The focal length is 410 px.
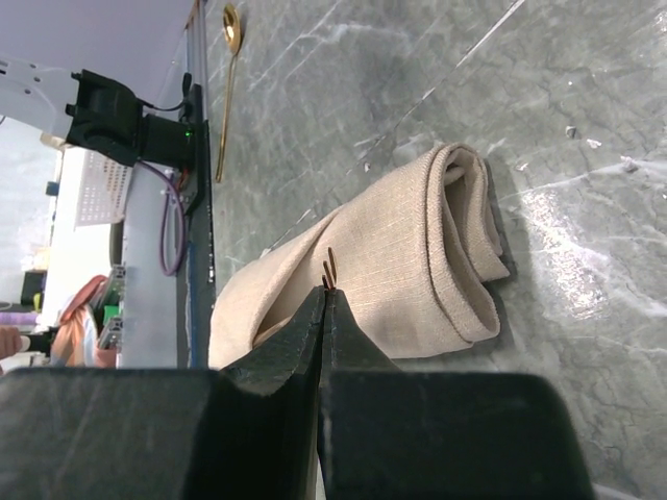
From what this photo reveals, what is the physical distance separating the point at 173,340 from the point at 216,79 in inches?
13.71

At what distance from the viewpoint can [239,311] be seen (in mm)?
289

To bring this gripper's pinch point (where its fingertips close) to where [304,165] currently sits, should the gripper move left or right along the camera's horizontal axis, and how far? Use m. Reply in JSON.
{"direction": "left", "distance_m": 0.023}

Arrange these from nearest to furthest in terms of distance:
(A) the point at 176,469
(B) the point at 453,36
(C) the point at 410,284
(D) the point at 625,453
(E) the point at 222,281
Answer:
(A) the point at 176,469
(D) the point at 625,453
(C) the point at 410,284
(B) the point at 453,36
(E) the point at 222,281

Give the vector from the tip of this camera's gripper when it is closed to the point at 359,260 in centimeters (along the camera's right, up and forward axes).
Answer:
(1.5, 1.2, 6.5)

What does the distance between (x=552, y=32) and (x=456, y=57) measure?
0.049 m

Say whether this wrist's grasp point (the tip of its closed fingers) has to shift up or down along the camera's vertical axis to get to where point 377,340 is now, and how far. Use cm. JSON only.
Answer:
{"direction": "down", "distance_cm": 2.7}

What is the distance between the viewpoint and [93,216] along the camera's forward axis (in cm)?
100.3

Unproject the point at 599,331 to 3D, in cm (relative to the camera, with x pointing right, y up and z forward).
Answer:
(8.8, -2.8, 13.7)

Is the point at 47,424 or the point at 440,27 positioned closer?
the point at 47,424

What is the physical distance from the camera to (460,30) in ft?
0.674

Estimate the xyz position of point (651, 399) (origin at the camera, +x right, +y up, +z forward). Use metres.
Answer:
(0.095, -0.046, 0.124)

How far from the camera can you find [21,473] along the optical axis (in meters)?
0.029

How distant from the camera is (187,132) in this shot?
0.542 m

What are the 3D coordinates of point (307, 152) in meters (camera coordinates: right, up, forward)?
(-0.026, 0.073, 0.316)

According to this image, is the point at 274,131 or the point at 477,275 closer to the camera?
the point at 477,275

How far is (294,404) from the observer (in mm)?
53

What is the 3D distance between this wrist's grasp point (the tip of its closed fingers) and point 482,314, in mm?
61

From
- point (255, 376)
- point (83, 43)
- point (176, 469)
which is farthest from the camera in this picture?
point (83, 43)

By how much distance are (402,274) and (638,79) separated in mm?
110

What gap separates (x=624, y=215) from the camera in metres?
0.136

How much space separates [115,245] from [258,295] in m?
0.999

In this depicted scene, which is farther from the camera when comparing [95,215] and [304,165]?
[95,215]

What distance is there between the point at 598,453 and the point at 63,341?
1.162 meters

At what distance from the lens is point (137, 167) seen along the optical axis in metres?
0.949

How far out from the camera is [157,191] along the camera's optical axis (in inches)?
28.73

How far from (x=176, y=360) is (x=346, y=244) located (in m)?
0.380
